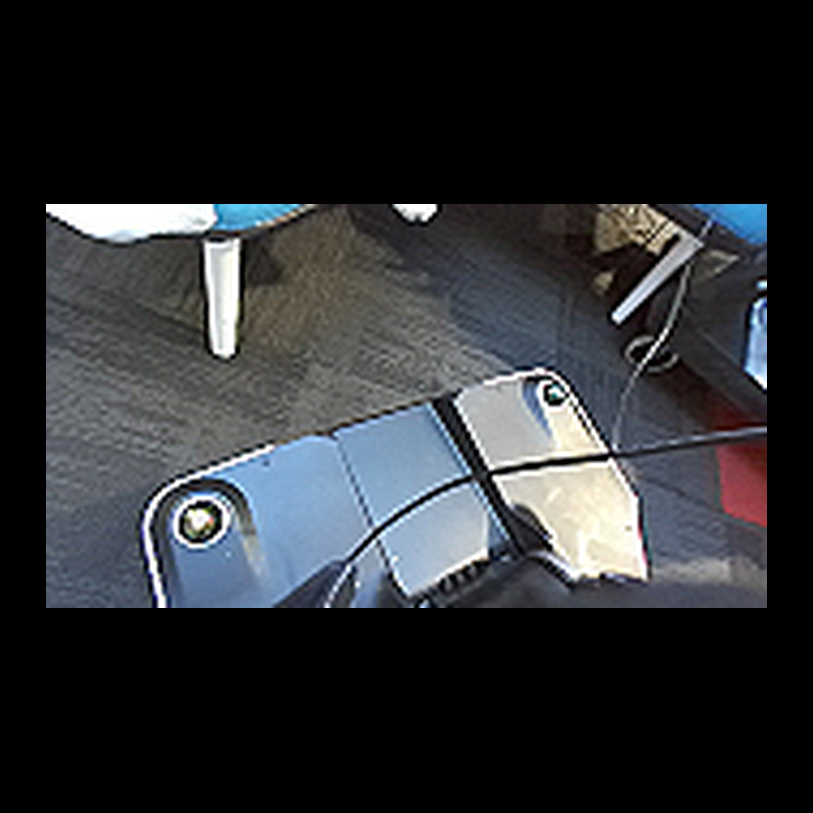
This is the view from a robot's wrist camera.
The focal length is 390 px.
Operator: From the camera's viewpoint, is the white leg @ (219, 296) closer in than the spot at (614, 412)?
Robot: yes
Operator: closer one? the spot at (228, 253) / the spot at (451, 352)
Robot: the spot at (228, 253)
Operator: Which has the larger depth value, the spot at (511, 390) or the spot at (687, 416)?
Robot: the spot at (687, 416)
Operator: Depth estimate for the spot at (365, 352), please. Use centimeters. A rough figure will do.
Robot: 86 cm
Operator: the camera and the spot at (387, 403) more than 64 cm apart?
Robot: yes
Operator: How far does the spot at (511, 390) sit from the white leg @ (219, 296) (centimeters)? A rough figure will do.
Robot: 50 cm
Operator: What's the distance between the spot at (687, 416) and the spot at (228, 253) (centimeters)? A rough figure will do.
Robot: 143 cm
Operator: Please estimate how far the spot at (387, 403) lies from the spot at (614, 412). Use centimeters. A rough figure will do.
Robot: 73 cm
